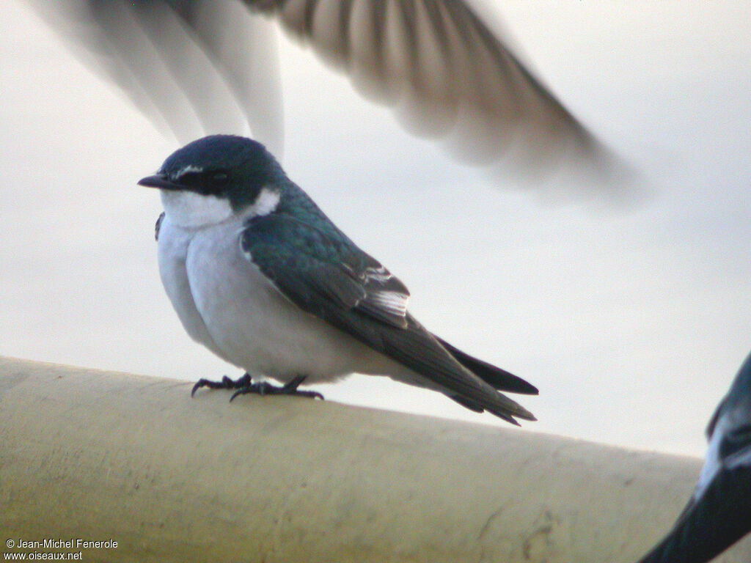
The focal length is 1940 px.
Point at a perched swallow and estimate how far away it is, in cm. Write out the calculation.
Pixel: (294, 285)
Endpoints: (141, 180), (517, 424)
Apparent span = sqrt((517 - 141)^2 + (424 - 180)^2) = 448 px
Actual span ≈ 12.0 cm
Distance from the camera = focal length * actual span / apparent span = 1940 * 12.0 / 448 = 52.0 cm
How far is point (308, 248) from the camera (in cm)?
52.3
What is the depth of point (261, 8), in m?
0.508
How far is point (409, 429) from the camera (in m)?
0.436
